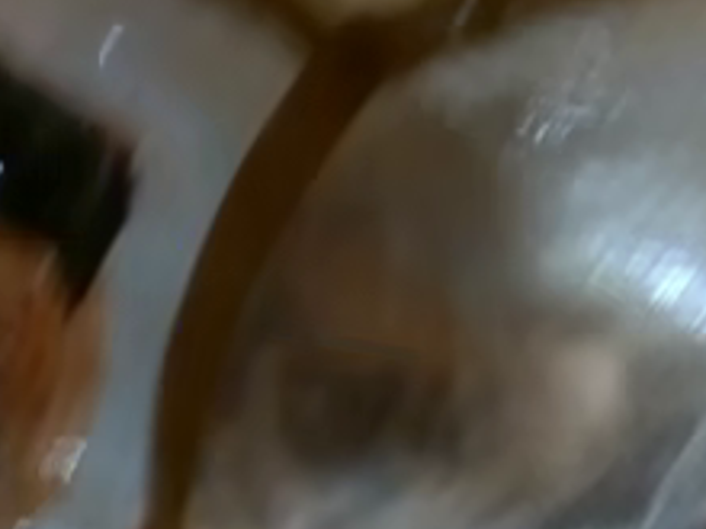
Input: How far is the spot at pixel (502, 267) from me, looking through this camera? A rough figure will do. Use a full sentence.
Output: The spot at pixel (502, 267) lies at roughly 4 inches from the camera.
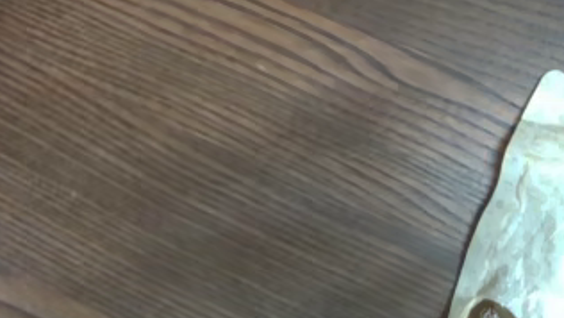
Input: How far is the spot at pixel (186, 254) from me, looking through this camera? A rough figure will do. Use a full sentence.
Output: The spot at pixel (186, 254) lies at roughly 10 inches from the camera.
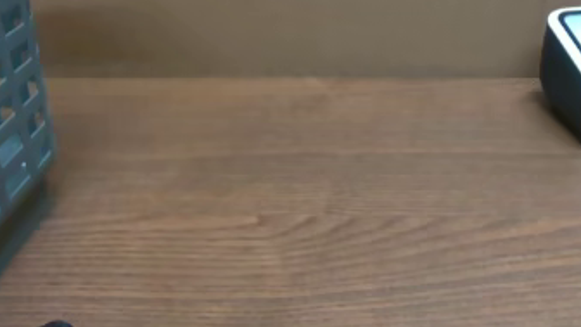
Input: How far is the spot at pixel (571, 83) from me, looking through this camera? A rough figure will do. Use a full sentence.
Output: The spot at pixel (571, 83) lies at roughly 18 inches from the camera.
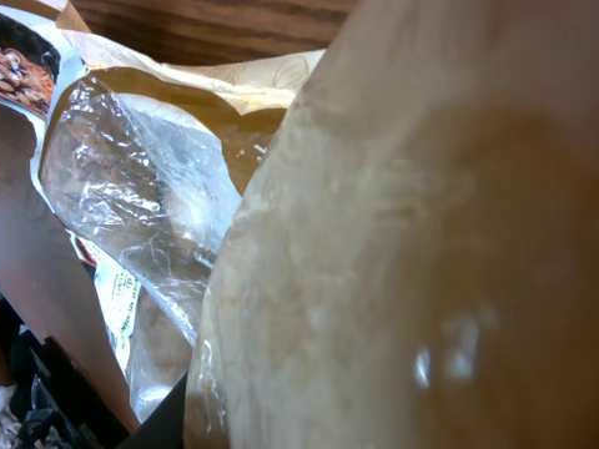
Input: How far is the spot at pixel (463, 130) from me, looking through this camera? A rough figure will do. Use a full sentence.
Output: The spot at pixel (463, 130) lies at roughly 3 inches from the camera.
